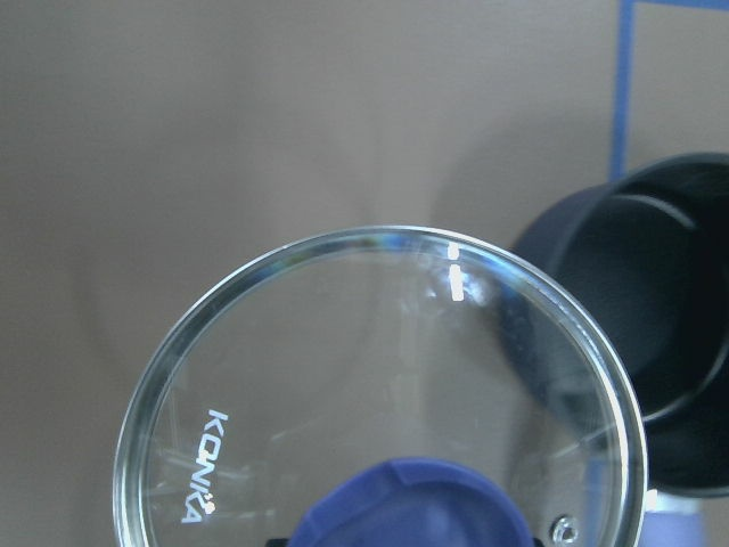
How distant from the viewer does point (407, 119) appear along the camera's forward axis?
329 mm

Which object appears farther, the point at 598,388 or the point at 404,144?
the point at 404,144

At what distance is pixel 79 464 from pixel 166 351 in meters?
0.20

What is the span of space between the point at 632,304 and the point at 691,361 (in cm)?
5.5

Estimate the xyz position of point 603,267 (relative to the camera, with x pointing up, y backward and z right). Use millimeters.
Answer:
(5, -337, 152)

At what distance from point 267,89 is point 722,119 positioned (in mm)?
293

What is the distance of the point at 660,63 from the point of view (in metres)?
0.34

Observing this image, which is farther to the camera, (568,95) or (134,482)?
(568,95)

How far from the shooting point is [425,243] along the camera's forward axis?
0.19 m

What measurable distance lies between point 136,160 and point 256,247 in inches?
3.52

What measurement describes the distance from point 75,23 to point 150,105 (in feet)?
0.21

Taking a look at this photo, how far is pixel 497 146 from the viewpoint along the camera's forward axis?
0.33 meters

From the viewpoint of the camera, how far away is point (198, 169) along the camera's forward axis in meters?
0.32

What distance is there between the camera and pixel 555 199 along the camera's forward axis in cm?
33.8

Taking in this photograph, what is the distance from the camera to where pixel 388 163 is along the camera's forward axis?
0.33 metres

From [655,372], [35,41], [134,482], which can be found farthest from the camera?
[655,372]

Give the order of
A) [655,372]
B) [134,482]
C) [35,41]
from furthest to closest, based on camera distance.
[655,372], [35,41], [134,482]

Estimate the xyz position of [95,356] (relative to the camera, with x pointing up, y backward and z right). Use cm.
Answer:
(-5.0, -32.6, -16.6)

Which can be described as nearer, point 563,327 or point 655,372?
point 563,327

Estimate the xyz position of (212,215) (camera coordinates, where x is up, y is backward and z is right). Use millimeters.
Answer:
(37, -325, -93)

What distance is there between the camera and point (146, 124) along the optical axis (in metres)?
0.32

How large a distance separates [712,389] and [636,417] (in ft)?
0.66

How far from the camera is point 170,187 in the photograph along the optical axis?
323 millimetres
